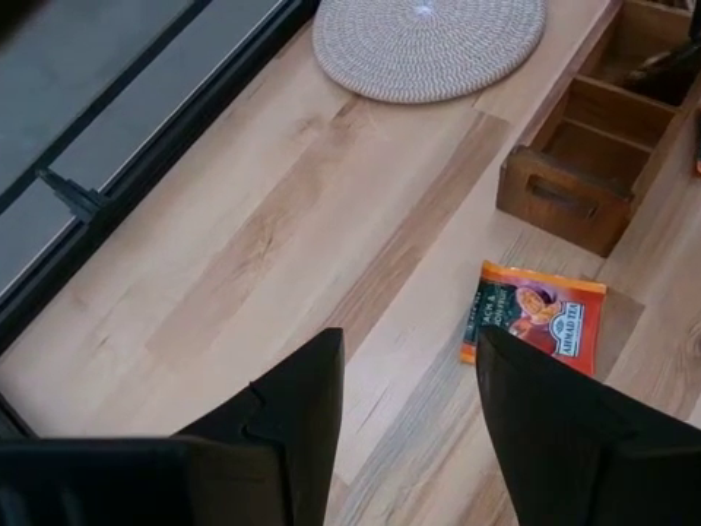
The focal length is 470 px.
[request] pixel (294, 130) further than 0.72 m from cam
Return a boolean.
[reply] false
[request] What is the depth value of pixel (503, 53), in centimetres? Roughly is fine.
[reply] 36
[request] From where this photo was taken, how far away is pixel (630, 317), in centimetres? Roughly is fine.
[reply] 27
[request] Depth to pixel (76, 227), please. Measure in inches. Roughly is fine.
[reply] 14
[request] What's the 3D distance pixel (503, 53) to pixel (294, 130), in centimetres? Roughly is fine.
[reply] 17
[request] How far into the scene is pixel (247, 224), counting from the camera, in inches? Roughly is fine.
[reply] 14
